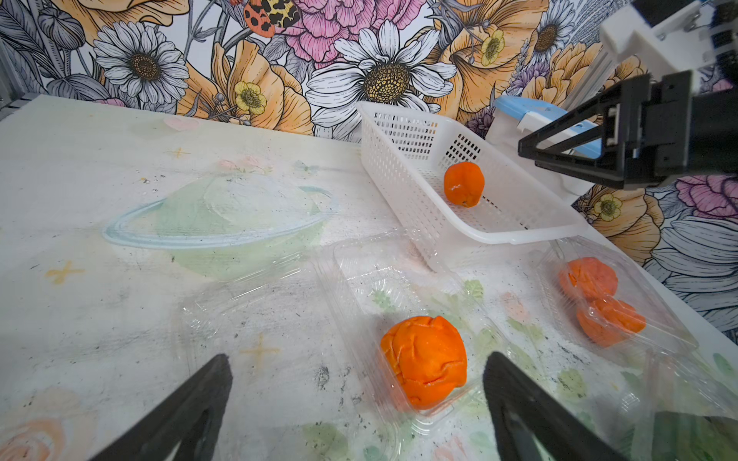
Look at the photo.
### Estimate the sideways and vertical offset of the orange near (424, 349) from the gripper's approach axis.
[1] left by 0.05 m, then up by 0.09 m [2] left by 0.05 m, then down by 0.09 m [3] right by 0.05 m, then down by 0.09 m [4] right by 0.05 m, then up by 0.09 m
[3] right by 0.05 m, then down by 0.09 m

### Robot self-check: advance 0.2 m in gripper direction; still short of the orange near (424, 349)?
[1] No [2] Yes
[1] No

